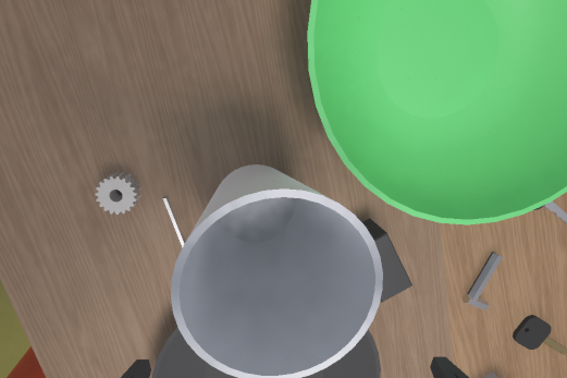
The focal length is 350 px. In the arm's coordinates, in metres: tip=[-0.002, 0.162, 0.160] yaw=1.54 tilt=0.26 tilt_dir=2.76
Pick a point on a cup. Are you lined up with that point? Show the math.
Cup: pixel (274, 279)
Where the gripper would land: (256, 224)
Gap right in the image: about 0.007 m
Gap up in the image: about -0.017 m
Image right, in the arm's axes = (cos(yaw), sin(yaw)) = (cos(1.54), sin(1.54)) = (0.031, 1.000)
Image up, in the arm's axes = (-sin(yaw), cos(yaw)) = (-1.000, 0.031)
Move = gap right * image right + gap up * image up = 0.007 * (0.031, 1.000) + (-0.017) * (-1.000, 0.031) = (0.017, 0.006) m
New position = tip + move = (-0.002, 0.162) + (0.017, 0.006) = (0.015, 0.168) m
Length of the move = sqrt(0.017^2 + 0.006^2) = 0.018 m
Lined up (within 0.02 m)? 0.018 < 0.02, so yes
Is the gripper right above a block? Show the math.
Block: pixel (390, 263)
Where the gripper would land: (256, 224)
Gap right in the image: about 0.084 m
Gap up in the image: about -0.020 m
Image right, in the arm's axes = (cos(yaw), sin(yaw)) = (cos(1.54), sin(1.54)) = (0.031, 1.000)
Image up, in the arm's axes = (-sin(yaw), cos(yaw)) = (-1.000, 0.031)
Move = gap right * image right + gap up * image up = 0.084 * (0.031, 1.000) + (-0.020) * (-1.000, 0.031) = (0.023, 0.083) m
New position = tip + move = (-0.002, 0.162) + (0.023, 0.083) = (0.021, 0.245) m
Length of the move = sqrt(0.023^2 + 0.083^2) = 0.086 m
Lined up (within 0.02 m)? 0.086 >= 0.02, so no
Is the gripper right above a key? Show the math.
Key: pixel (537, 334)
Where the gripper would land: (256, 224)
Gap right in the image: about 0.226 m
Gap up in the image: about -0.104 m
Image right, in the arm's axes = (cos(yaw), sin(yaw)) = (cos(1.54), sin(1.54)) = (0.031, 1.000)
Image up, in the arm's axes = (-sin(yaw), cos(yaw)) = (-1.000, 0.031)
Move = gap right * image right + gap up * image up = 0.226 * (0.031, 1.000) + (-0.104) * (-1.000, 0.031) = (0.111, 0.223) m
New position = tip + move = (-0.002, 0.162) + (0.111, 0.223) = (0.109, 0.385) m
Length of the move = sqrt(0.111^2 + 0.223^2) = 0.249 m
Lined up (within 0.02 m)? 0.249 >= 0.02, so no
